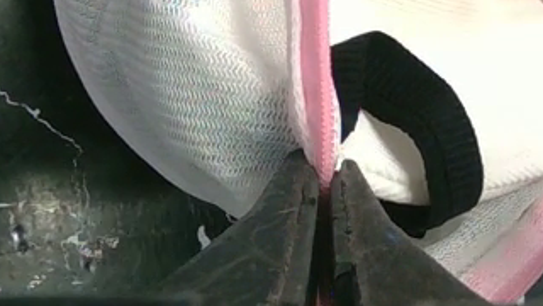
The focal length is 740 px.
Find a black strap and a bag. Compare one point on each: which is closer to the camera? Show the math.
Black strap: pixel (391, 87), depth ≈ 17.4 cm
Bag: pixel (255, 65), depth ≈ 14.4 cm
Depths: 14.4 < 17.4
Closer: bag
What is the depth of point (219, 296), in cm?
8.0
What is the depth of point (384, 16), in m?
0.191
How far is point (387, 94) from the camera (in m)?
0.174
